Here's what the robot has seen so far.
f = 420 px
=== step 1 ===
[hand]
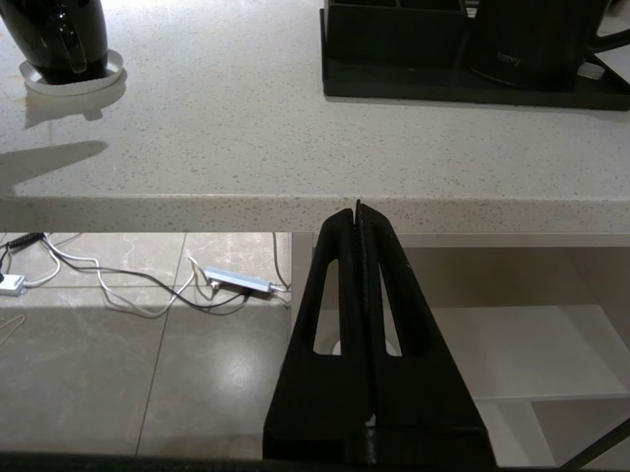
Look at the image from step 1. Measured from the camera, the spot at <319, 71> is 18.2 inches away.
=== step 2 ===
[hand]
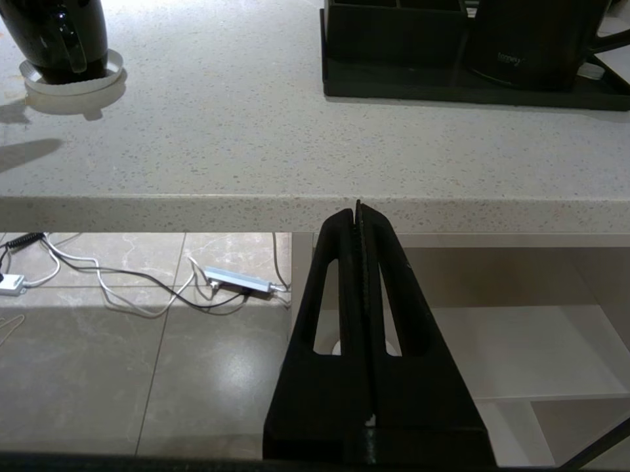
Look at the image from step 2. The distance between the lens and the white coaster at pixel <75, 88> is 16.0 inches.
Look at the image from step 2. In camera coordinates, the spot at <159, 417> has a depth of 41.9 inches.
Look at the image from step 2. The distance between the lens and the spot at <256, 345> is 47.2 inches.
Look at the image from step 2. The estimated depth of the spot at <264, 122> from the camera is 15.1 inches.
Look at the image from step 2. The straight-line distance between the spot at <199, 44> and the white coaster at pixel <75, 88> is 6.6 inches.
